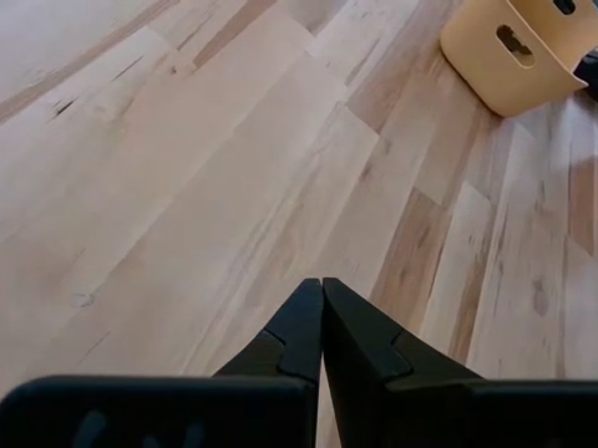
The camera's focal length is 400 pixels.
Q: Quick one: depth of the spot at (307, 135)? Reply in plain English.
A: 0.294 metres, roughly.
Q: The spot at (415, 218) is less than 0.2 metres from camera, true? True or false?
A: false
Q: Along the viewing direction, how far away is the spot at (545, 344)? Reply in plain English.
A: Around 0.330 metres.
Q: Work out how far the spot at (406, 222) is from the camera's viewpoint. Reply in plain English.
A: Maybe 0.307 metres.
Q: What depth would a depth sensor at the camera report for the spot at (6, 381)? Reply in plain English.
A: Roughly 0.160 metres.
